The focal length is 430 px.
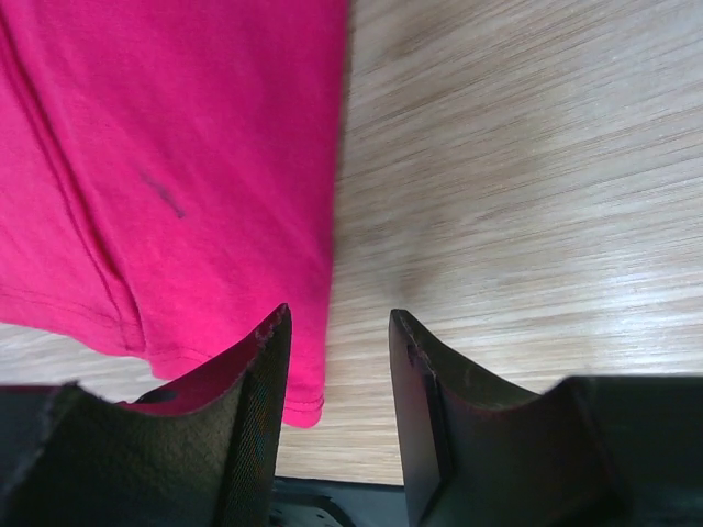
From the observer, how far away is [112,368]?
0.267 metres

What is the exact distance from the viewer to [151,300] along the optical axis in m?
0.190

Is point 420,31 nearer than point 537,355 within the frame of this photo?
Yes

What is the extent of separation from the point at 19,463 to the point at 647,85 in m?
0.116

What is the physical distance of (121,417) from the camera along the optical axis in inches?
1.60

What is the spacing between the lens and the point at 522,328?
0.145m

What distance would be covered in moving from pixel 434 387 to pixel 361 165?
66mm

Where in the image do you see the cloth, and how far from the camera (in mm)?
[165,165], 140 mm

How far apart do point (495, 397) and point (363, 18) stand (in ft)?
0.277

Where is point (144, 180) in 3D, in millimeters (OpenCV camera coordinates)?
(-71, -29, 147)

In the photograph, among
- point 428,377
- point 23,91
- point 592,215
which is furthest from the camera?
point 23,91

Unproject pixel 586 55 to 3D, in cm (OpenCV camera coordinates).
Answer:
(4.9, -4.4, 8.9)

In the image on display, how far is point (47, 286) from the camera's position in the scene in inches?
8.44

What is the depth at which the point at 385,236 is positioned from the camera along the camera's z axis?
136mm

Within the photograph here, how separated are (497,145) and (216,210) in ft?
0.301

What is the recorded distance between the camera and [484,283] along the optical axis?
13.7 centimetres

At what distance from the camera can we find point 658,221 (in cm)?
10.7

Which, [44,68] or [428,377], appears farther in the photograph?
[44,68]
